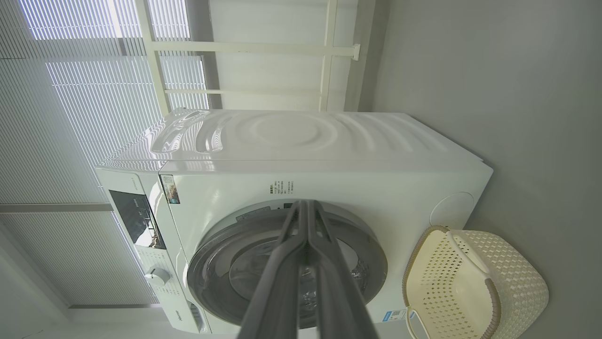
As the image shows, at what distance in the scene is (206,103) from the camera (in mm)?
1368

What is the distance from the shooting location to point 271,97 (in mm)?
1372

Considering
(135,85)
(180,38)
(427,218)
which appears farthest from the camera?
(135,85)

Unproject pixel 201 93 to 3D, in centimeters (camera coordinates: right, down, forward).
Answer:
(-57.9, -55.3, 135.3)

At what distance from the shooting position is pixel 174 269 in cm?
57.3

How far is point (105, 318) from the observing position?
2.33 meters

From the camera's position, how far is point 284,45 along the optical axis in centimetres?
120.0

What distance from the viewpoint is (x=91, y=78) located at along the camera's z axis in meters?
1.41

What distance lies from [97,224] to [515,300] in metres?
2.60

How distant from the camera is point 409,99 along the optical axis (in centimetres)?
86.7

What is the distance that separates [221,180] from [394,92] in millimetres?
864

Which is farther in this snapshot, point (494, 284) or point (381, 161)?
point (381, 161)

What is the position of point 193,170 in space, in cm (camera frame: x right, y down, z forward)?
(-20.2, -3.3, 44.0)

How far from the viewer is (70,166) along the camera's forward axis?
66.15 inches

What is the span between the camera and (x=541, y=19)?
0.40 metres

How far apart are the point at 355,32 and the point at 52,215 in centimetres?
267.1

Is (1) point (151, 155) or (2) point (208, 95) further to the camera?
(2) point (208, 95)

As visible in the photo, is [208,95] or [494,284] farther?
[208,95]

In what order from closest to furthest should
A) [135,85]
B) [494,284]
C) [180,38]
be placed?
1. [494,284]
2. [180,38]
3. [135,85]

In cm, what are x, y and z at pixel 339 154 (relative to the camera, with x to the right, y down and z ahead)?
(9.2, -7.7, 53.0)

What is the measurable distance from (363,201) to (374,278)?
0.694 feet

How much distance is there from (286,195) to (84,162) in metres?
1.97

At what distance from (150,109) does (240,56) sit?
73.1cm
